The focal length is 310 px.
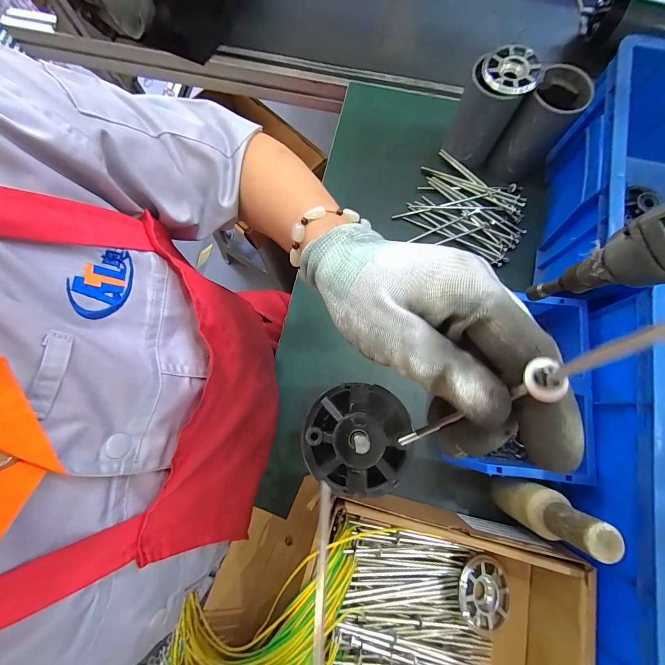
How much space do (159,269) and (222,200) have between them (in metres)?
0.09

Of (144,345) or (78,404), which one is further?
(144,345)

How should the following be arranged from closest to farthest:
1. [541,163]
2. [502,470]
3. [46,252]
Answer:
[46,252], [502,470], [541,163]

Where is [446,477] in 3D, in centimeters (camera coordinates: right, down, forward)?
(14.7, 18.7, 40.6)

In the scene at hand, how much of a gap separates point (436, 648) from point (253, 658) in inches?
7.80

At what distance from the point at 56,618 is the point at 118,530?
0.04 metres

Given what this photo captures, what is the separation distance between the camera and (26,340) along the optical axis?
0.15 metres

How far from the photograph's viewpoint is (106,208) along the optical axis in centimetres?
18.8

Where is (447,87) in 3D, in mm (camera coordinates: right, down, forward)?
(200, -427, 548)

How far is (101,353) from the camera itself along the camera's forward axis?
17.8cm

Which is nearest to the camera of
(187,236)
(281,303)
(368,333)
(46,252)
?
(368,333)

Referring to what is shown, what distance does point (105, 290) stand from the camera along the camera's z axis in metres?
0.19

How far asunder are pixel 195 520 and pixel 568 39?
978 mm

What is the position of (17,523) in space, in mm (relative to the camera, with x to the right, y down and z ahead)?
(-153, 93, 152)

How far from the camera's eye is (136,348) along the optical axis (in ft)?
0.66

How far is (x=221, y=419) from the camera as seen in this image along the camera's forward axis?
260 millimetres

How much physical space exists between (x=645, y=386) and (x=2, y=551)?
48.3cm

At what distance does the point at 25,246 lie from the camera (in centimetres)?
15.8

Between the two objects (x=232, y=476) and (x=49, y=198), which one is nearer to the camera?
(x=49, y=198)

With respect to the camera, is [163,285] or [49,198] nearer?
[49,198]

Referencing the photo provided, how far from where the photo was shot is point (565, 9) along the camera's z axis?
62.8cm

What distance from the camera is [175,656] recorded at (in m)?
0.37

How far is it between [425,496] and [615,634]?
19.6 cm
